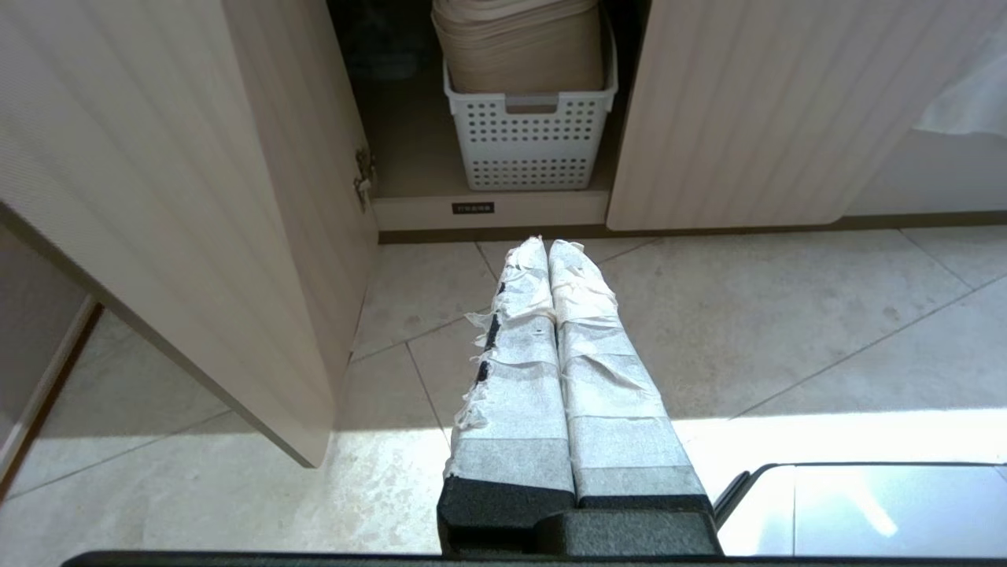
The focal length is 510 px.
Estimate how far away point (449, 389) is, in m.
0.79
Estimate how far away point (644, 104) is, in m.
0.69
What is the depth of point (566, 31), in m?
0.72
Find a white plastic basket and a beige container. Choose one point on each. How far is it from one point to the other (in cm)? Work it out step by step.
White plastic basket: at (529, 150), depth ≈ 84.5 cm
Beige container: at (519, 44), depth ≈ 71.8 cm
Offset in the image plane ≈ 11.8 cm
Depth offset = 84.5 - 71.8 = 12.7 cm
Distance = sqrt(offset in the image plane^2 + depth offset^2) = sqrt(11.8^2 + 12.7^2) = 17.3 cm
